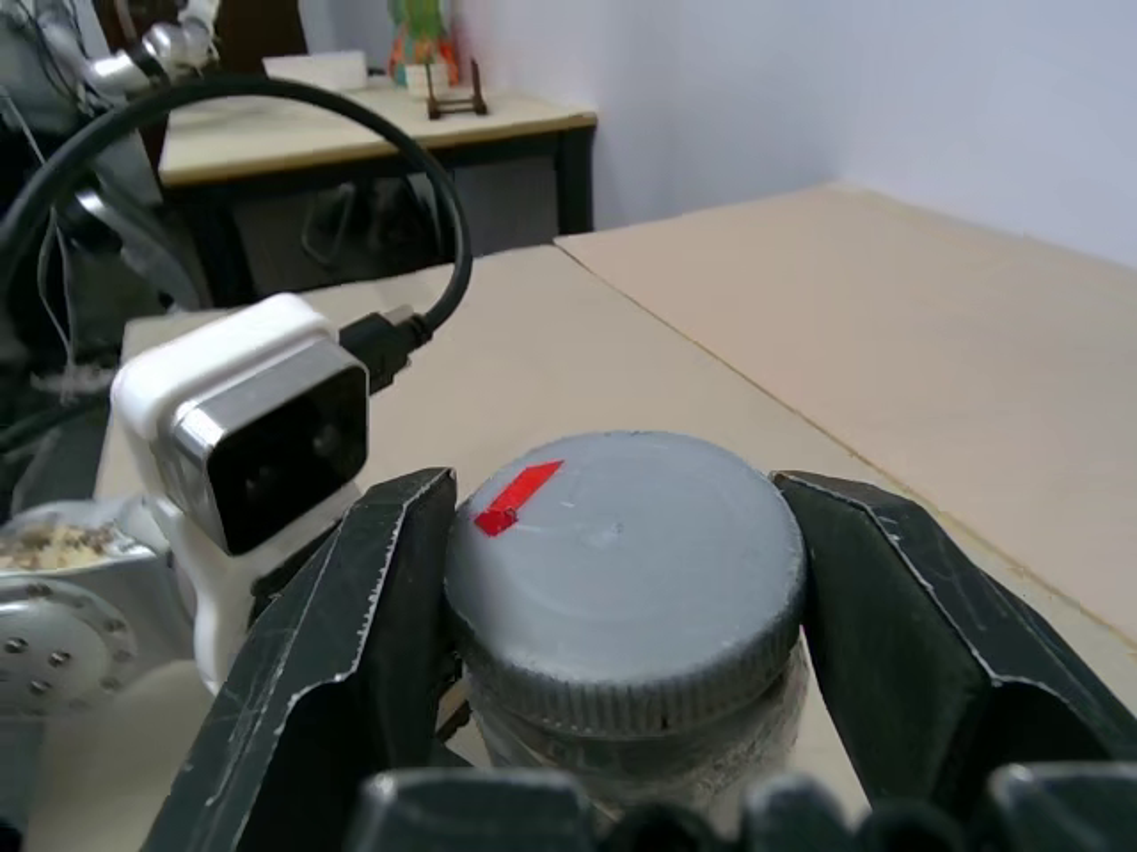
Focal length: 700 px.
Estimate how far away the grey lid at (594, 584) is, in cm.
8.4
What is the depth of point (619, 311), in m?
0.575
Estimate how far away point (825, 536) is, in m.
0.085
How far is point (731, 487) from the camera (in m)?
0.096
